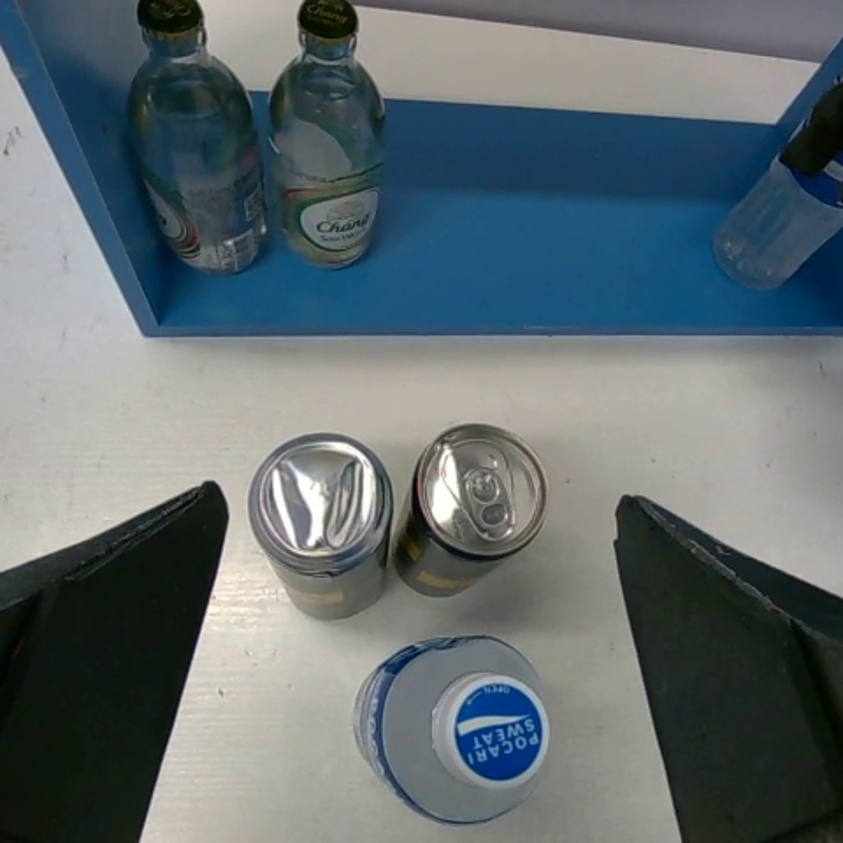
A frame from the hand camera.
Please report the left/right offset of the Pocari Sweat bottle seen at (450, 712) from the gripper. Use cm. right: 0.8
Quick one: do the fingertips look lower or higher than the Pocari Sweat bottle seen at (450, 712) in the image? higher
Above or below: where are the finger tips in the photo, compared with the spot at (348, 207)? below
